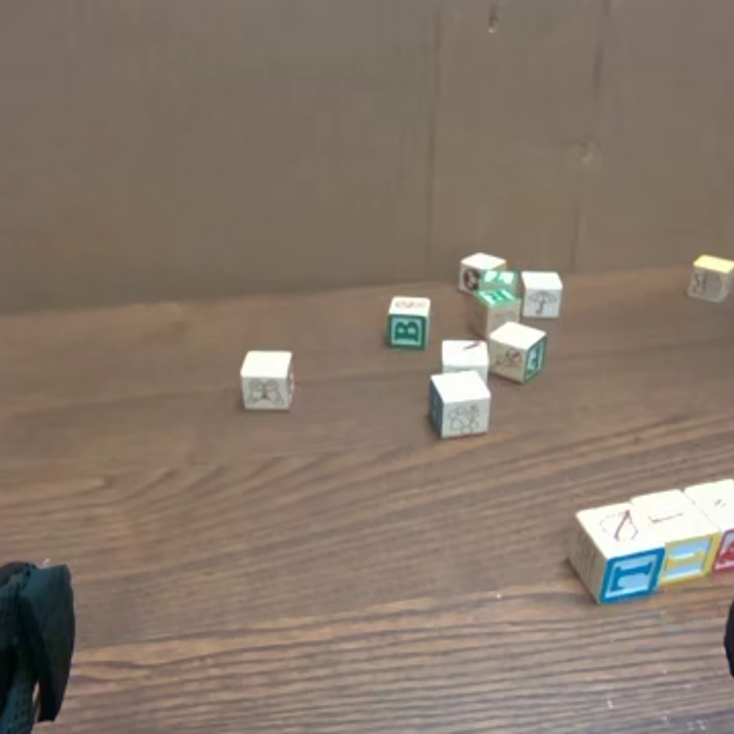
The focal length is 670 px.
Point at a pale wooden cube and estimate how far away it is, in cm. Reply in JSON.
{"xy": [266, 365], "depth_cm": 44.1}
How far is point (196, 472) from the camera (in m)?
0.393
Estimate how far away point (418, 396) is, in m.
0.462
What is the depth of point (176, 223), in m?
0.583
